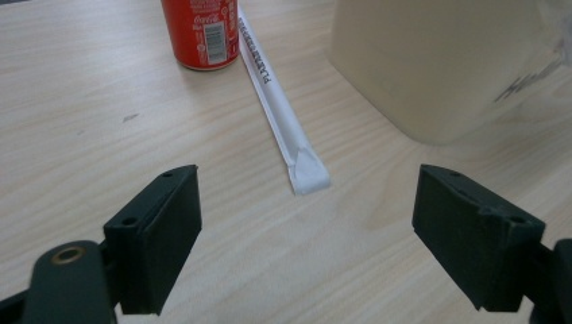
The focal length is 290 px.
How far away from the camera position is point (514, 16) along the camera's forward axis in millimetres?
139

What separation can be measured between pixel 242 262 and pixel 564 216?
213 millimetres

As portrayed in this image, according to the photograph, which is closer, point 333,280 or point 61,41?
point 333,280

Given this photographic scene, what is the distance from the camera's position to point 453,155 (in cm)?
21.6

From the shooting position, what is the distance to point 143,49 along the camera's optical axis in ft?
0.84

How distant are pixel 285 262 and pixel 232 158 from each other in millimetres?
77

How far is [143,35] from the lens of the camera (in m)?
0.27

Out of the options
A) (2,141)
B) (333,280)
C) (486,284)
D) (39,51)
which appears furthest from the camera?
(39,51)

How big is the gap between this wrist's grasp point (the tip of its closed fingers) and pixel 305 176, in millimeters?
80

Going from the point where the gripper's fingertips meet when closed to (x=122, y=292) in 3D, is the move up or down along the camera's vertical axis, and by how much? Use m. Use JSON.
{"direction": "down", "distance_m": 0.022}

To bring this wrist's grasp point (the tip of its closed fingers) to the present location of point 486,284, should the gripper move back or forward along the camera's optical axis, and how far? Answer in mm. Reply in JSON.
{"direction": "back", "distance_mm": 45}

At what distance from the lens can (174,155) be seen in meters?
0.19

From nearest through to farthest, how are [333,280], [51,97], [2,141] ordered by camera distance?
[333,280], [2,141], [51,97]

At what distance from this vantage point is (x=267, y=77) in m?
0.24

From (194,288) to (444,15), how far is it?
0.648 feet

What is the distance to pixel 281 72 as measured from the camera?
255 millimetres

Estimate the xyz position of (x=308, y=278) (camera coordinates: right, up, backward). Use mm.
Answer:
(12, -62, -156)

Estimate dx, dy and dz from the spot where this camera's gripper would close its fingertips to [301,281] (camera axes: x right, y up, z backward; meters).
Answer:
(-0.001, -0.055, -0.041)

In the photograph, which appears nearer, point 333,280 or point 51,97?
point 333,280

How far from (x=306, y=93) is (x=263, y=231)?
0.12 m

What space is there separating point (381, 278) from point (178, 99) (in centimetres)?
18.7

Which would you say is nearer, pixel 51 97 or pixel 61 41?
pixel 51 97

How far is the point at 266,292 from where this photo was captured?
5.90 inches

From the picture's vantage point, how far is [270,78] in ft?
0.77

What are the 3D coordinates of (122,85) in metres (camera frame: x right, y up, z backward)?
(-0.129, 0.060, -0.229)

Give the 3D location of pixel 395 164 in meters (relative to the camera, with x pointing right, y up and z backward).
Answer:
(0.078, -0.001, -0.207)

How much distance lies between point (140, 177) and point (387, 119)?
0.603 feet
